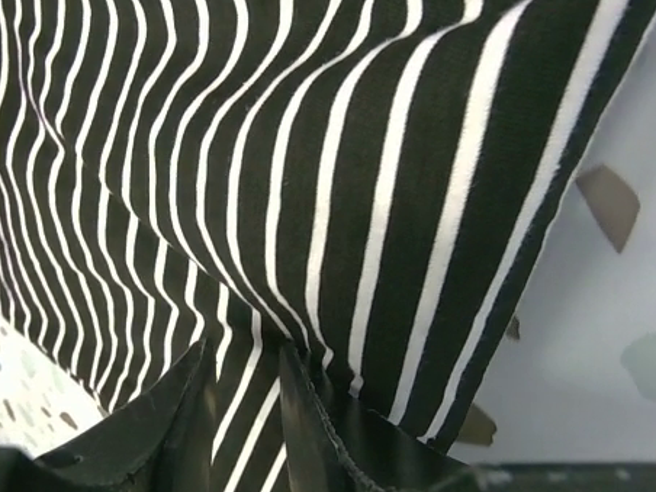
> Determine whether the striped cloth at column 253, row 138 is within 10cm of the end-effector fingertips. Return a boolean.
True
